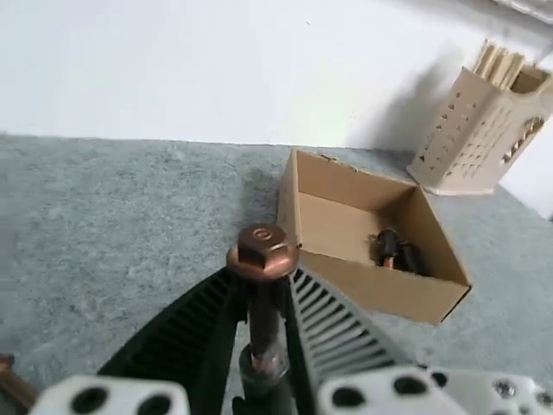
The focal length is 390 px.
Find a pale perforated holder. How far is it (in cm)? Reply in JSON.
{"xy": [485, 124], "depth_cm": 48.2}
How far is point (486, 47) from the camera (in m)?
0.495
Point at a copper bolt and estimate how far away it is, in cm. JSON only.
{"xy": [14, 386], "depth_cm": 20.1}
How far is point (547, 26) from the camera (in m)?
0.580
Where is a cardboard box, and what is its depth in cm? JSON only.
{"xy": [334, 205], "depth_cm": 44.0}
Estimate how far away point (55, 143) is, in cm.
37.8
